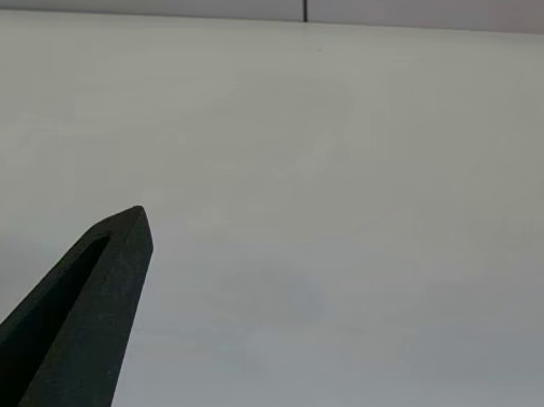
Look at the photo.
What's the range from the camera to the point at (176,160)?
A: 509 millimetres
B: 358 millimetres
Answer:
A
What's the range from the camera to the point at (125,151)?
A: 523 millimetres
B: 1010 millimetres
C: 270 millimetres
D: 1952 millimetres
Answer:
A
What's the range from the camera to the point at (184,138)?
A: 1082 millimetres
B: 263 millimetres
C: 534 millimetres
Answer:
C
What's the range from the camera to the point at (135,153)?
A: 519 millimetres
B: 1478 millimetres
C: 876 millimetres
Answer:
A
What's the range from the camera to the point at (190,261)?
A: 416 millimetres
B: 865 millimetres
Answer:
A
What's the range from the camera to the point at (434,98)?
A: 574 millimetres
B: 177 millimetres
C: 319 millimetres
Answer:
A
